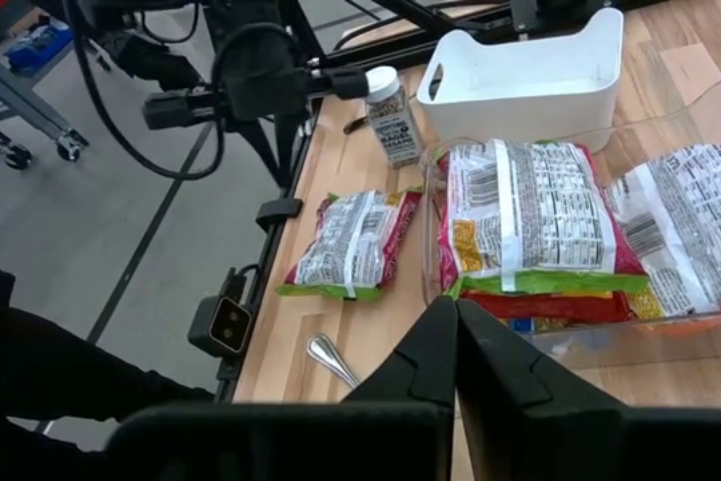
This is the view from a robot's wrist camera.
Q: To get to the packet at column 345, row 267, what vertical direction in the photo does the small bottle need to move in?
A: down
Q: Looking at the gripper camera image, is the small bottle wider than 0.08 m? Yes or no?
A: No
